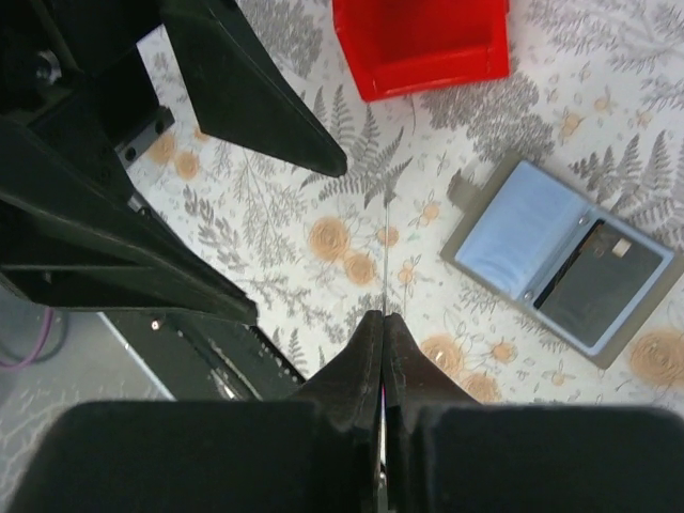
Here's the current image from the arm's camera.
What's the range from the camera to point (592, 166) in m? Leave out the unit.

0.343

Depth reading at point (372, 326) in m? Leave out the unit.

0.122

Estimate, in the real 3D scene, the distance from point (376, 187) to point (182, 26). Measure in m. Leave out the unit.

0.247

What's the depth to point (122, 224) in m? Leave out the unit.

0.143

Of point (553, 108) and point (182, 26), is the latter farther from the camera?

no

